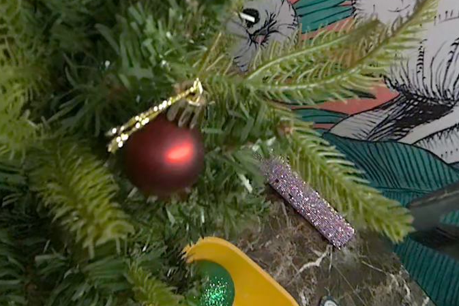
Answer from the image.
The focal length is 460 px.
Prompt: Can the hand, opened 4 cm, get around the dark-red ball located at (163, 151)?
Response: yes

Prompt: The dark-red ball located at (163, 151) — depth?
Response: Maybe 14.0 cm.

